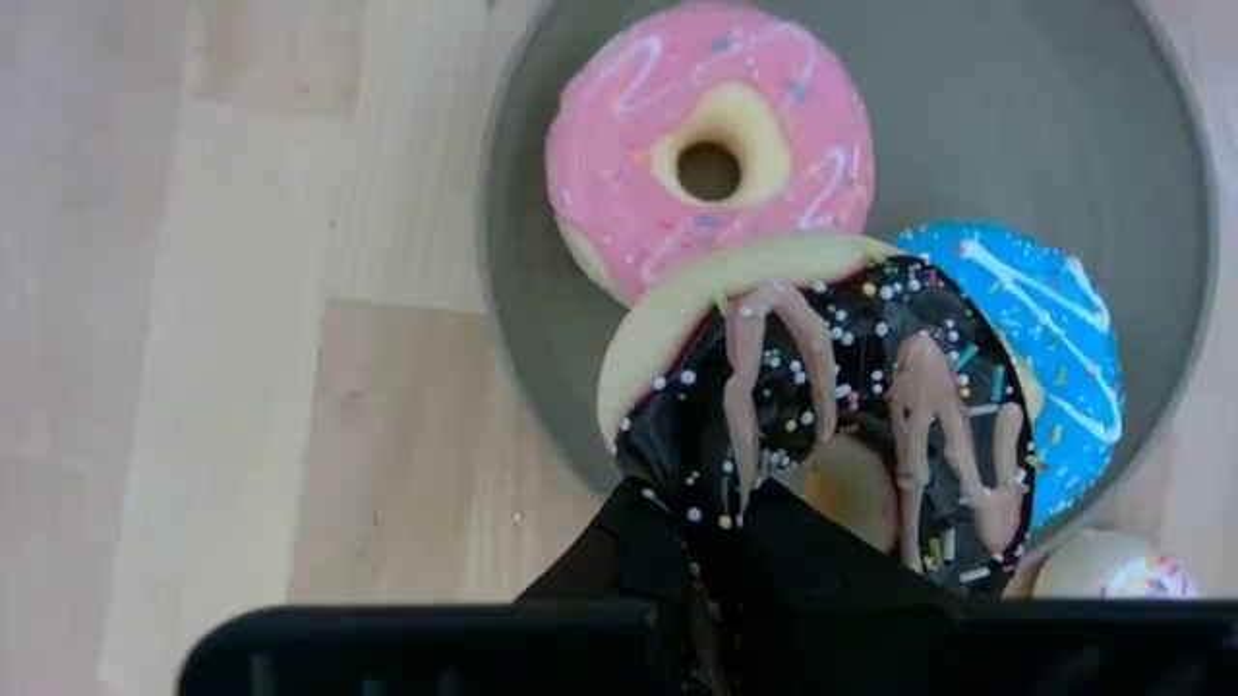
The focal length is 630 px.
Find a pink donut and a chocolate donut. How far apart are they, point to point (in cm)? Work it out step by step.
Pink donut: at (720, 76), depth ≈ 14.6 cm
Chocolate donut: at (823, 339), depth ≈ 8.8 cm
Gap across the image ≈ 6.3 cm
Depth gap = 14.6 - 8.8 = 5.8 cm
Straight-line distance = sqrt(gap across the image^2 + depth gap^2) = sqrt(6.3^2 + 5.8^2) = 8.6 cm
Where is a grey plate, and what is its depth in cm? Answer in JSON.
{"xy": [1033, 115], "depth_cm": 17.0}
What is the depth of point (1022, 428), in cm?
9.6
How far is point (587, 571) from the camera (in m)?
0.06
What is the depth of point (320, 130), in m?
0.16
